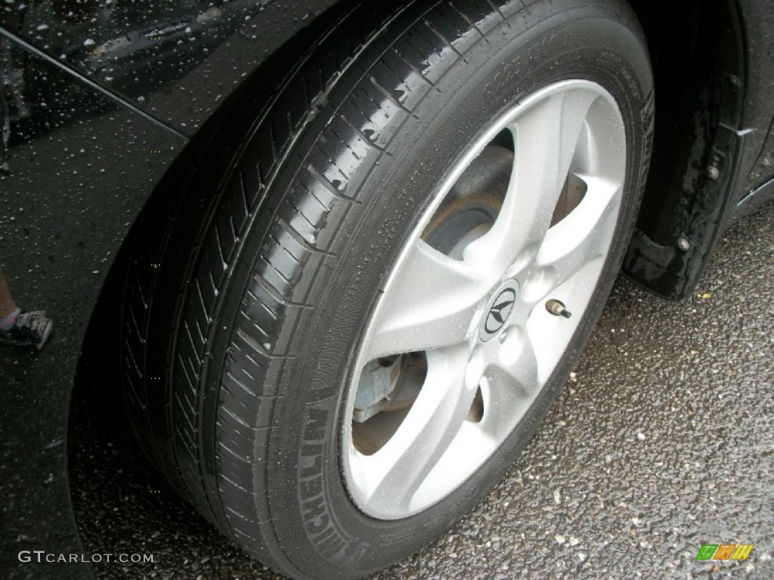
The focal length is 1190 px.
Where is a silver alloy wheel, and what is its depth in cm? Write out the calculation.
Location: (490, 303)
Endpoints: (373, 516), (605, 90)
Size in pixels = √((605 - 373)² + (516 - 90)²) = 485 px
True size ≈ 46.3 cm
Depth = focal length × true size / size in pixels = 1190 × 46.3 / 485 = 113.6 cm
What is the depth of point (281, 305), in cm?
92.3
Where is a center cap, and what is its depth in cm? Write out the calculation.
Location: (499, 310)
Endpoints: (484, 341), (514, 281)
Size in pixels = √((514 - 484)² + (341 - 281)²) = 67 px
True size ≈ 6.5 cm
Depth = focal length × true size / size in pixels = 1190 × 6.5 / 67 = 115.4 cm
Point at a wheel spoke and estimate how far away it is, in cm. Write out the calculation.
Location: (534, 177)
Endpoints: (495, 269), (574, 89)
Size in pixels = √((574 - 495)² + (269 - 89)²) = 197 px
True size ≈ 18.1 cm
Depth = focal length × true size / size in pixels = 1190 × 18.1 / 197 = 109.3 cm
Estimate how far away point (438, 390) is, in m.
1.14
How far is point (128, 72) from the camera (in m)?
0.80
